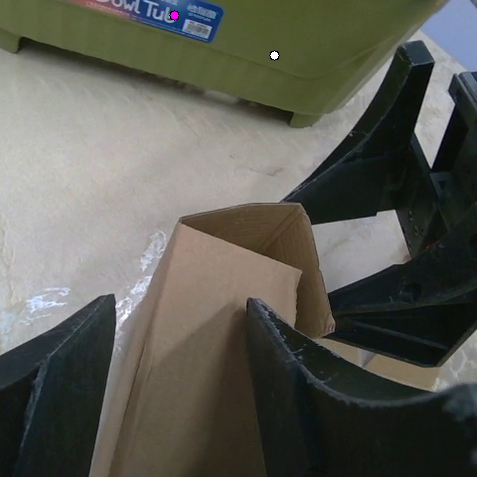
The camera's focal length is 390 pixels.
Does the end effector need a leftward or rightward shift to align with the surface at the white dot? right
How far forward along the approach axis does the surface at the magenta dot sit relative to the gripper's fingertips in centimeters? 19.9 cm
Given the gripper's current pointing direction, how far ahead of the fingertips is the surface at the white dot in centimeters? 20.5 cm
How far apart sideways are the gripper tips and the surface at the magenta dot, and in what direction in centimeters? left: 0.8 cm
